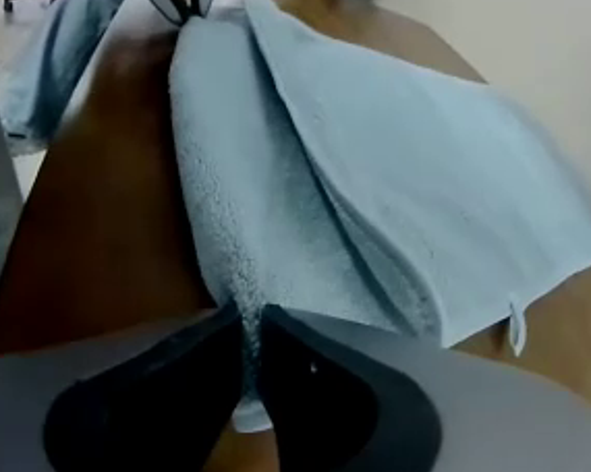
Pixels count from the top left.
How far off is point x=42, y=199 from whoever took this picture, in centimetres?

Depth: 11.6 cm.

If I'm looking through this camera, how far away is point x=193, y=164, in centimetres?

I'd say 14.2 cm.

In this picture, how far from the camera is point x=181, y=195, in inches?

The camera is 5.8 in from point x=181, y=195.

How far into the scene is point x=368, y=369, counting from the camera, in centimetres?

About 7.7 cm from the camera.

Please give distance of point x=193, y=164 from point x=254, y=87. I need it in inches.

approx 2.9 in

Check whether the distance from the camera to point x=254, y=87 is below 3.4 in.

no

